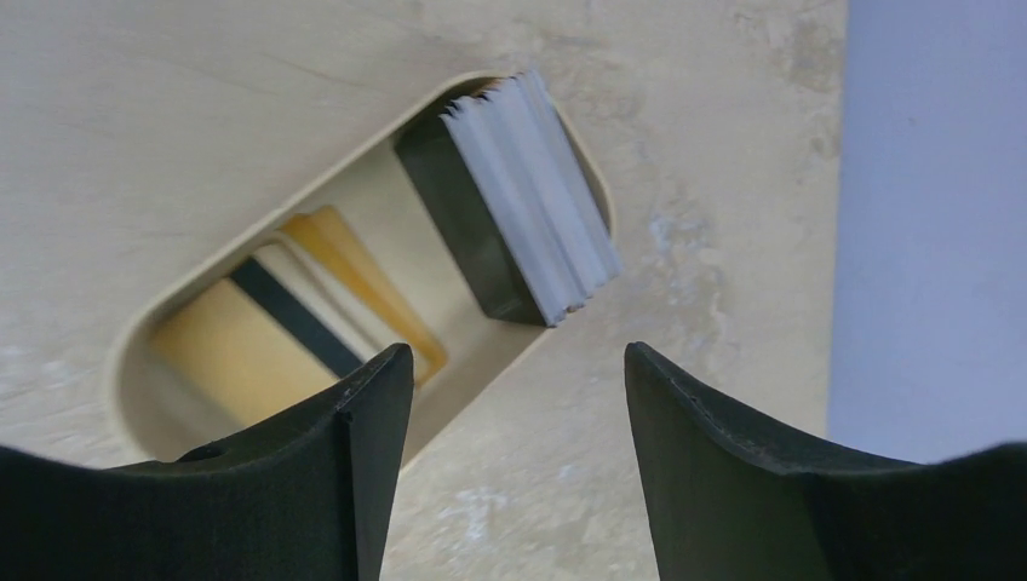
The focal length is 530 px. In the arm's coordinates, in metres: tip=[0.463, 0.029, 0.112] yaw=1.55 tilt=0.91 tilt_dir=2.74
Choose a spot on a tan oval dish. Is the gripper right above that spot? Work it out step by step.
Tan oval dish: pixel (133, 363)
Going straight down, the gripper lands at: (426, 319)
Offset right in the picture ≈ -0.110 m
Offset up in the picture ≈ -0.010 m
Picture right, in the arm's axes = (cos(yaw), sin(yaw)) = (cos(1.55), sin(1.55)) = (0.021, 1.000)
Picture up, in the arm's axes = (-sin(yaw), cos(yaw)) = (-1.000, 0.021)
Move = offset right × picture right + offset up × picture up = -0.110 × (0.021, 1.000) + (-0.010) × (-1.000, 0.021) = (0.008, -0.110) m
Target = tip + move = (0.463, 0.029) + (0.008, -0.110) = (0.471, -0.081) m
Length of the move = √(0.008² + (-0.110)²) = 0.110 m
Lined up (within 0.02 m)? 0.110 ≥ 0.02, so no
